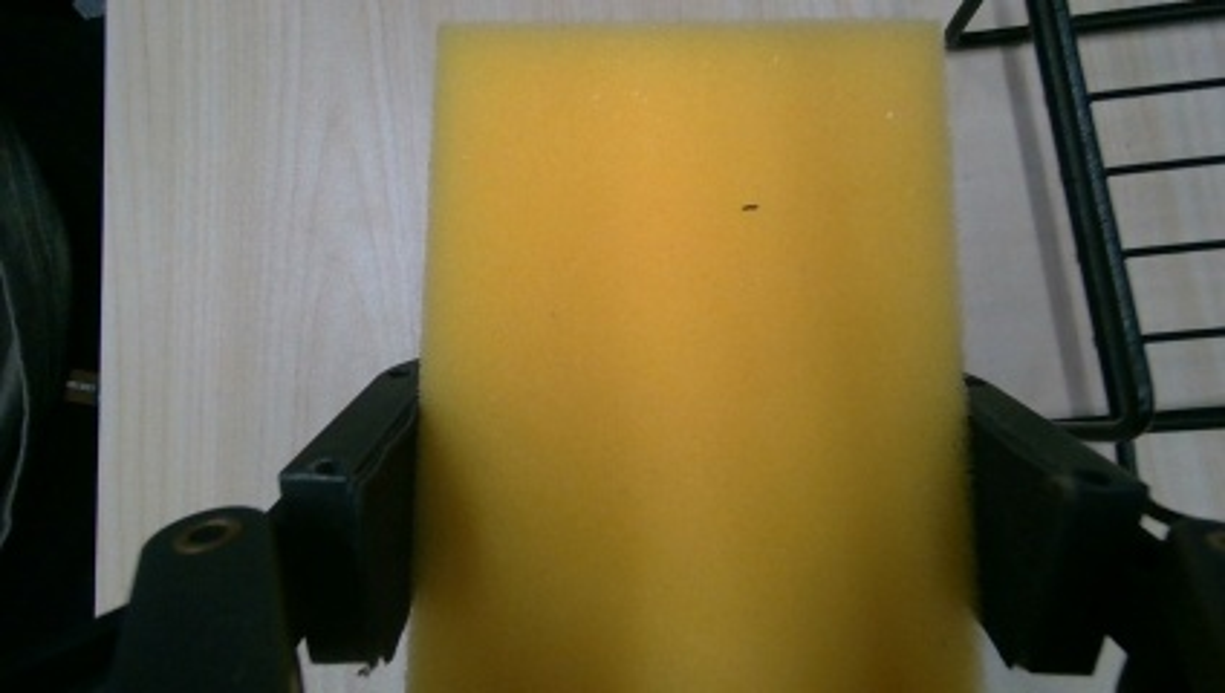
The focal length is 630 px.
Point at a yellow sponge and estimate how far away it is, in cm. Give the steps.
Pixel: (691, 492)
Edge pixels: (423, 358), (957, 358)
Span in the image = 957 - 423 = 534 px
True span ~ 6.0 cm
Distance = focal length * true span / span in the image = 630 * 6.0 / 534 = 7.1 cm
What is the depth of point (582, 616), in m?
0.066
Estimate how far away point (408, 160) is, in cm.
17.5
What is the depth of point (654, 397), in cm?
6.8
